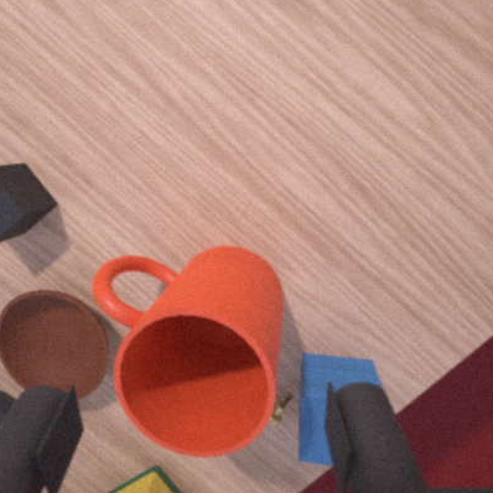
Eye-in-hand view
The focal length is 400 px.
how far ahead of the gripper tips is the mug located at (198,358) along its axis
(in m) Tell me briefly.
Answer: Roughly 0.137 m.
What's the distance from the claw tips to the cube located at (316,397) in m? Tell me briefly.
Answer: I'd put it at 0.162 m.
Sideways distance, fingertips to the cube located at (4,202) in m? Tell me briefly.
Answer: Should be 0.138 m to the left.
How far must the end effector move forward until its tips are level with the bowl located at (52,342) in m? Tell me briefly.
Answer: Around 0.177 m forward.
